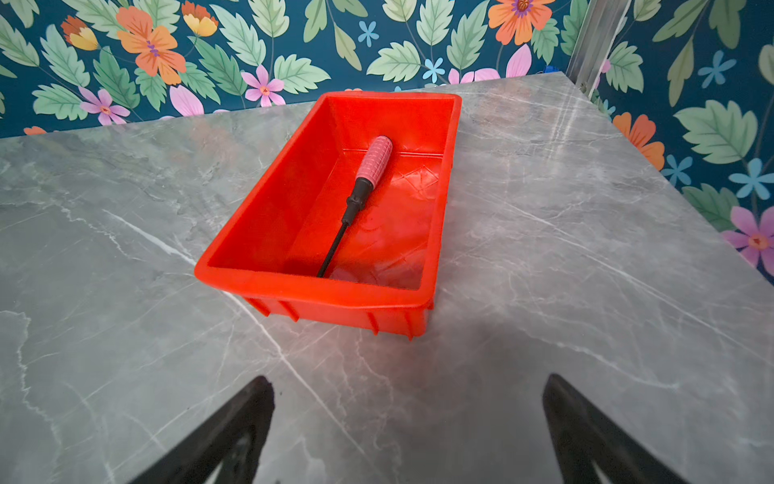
[request] Which vertical adjustment, up or down in the camera picture, aims the jaws straight at the screwdriver?
A) down
B) up
[reply] B
[request] Side of the screwdriver with respect to the end effector: left or right?
A) right
B) left
[reply] B
[request] What advance is still needed to bring the fingertips level with the screwdriver?
A) 34.5 centimeters
B) 19.4 centimeters
C) 10.9 centimeters
[reply] B
